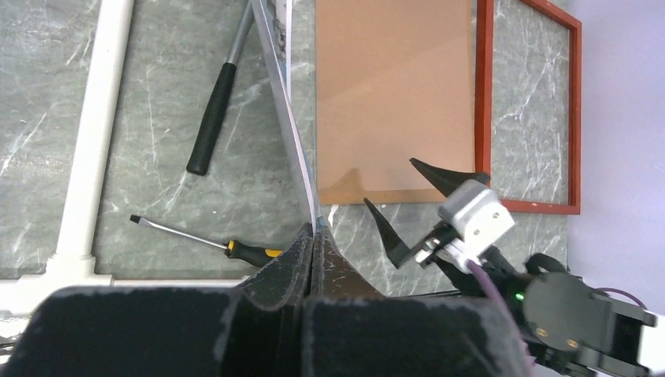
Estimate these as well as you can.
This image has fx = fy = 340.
Q: depth of the spot at column 357, row 31
(Unit: inches) Digits only.
A: 18.5
Q: Which one is deeper in the image, the spot at column 151, row 96 or the spot at column 513, row 243?
A: spot at column 513, row 243
Q: how far away is the spot at column 92, row 16 from the camera in this shot
(Unit: inches) Digits only.
A: 12.6
Q: Pick the nearer of the spot at column 343, row 129 and the spot at column 432, row 288.
A: spot at column 343, row 129
